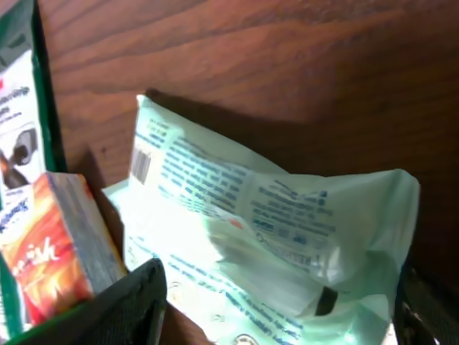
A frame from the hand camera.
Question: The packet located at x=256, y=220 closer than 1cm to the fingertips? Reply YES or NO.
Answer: NO

